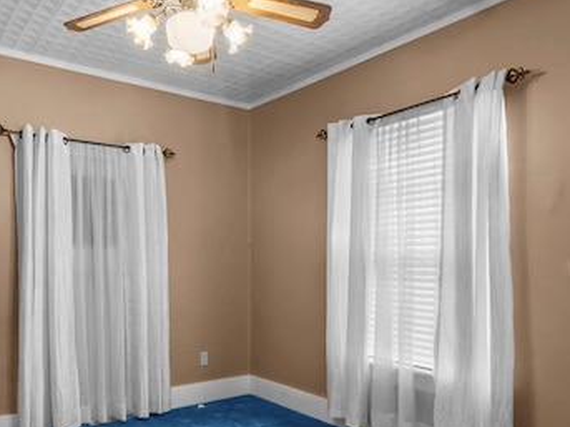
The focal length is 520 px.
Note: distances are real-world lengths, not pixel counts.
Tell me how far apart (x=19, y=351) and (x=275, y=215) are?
2326 millimetres

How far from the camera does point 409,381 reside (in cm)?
325

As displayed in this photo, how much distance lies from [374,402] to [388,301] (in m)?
0.67

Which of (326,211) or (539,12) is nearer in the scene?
(539,12)

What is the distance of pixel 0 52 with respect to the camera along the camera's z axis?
11.2 feet

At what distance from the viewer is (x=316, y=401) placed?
3990 mm

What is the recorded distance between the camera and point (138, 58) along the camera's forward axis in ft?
12.2

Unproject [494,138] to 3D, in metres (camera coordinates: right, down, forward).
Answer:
(1.08, -0.38, 2.97)

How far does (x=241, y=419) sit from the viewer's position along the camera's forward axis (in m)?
3.85

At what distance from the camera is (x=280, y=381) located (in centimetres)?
435

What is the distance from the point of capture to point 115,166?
383cm

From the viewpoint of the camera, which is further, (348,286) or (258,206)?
(258,206)

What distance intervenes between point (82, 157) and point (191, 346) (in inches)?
71.5

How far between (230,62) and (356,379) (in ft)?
7.97

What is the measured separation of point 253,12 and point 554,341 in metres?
2.17

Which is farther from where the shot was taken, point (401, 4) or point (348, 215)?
point (348, 215)

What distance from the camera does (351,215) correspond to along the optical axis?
3680 millimetres

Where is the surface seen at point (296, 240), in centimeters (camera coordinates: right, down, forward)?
(8, 23, 431)

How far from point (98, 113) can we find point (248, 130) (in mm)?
1450

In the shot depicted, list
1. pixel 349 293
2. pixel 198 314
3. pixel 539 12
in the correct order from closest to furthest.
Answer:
pixel 539 12
pixel 349 293
pixel 198 314

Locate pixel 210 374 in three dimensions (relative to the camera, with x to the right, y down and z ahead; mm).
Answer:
(-659, 1418, 4380)

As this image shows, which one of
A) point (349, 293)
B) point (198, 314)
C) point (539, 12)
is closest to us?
point (539, 12)

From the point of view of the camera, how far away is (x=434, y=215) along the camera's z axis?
3.30 metres
